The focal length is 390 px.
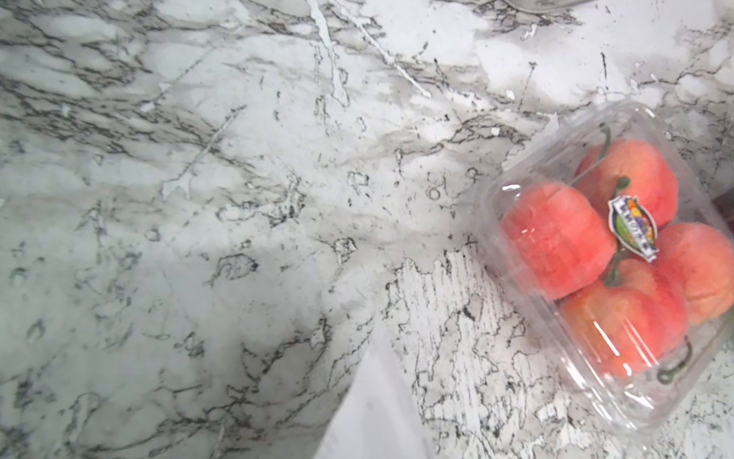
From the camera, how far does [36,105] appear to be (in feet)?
0.487

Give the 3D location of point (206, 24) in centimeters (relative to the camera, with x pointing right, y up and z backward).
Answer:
(-6.1, 7.3, -17.2)

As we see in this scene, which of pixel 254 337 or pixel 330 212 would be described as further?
pixel 330 212

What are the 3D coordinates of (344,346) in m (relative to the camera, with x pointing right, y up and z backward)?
(-0.007, -0.039, -0.137)

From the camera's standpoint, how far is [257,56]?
0.564ft

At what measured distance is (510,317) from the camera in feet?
0.502

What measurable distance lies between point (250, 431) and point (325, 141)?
103mm

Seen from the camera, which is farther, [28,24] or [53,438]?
[28,24]

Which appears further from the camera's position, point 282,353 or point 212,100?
point 212,100

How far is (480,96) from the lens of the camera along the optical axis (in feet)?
0.620

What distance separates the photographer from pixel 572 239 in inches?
4.97

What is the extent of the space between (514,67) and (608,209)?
9.7 cm

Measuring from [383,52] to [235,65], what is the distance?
63 mm

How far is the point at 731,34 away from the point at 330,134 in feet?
0.932

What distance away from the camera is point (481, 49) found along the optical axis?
199 millimetres

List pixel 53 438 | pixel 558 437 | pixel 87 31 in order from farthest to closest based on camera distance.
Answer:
pixel 87 31, pixel 558 437, pixel 53 438

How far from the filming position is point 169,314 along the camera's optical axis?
0.132 metres

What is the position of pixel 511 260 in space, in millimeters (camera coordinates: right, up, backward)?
(50, -10, -129)

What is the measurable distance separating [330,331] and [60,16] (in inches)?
5.55

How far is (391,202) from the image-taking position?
0.161 metres

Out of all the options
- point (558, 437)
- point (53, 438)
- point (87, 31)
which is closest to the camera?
point (53, 438)

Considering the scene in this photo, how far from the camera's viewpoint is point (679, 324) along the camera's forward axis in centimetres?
12.0

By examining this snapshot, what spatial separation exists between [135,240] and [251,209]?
3.7 centimetres
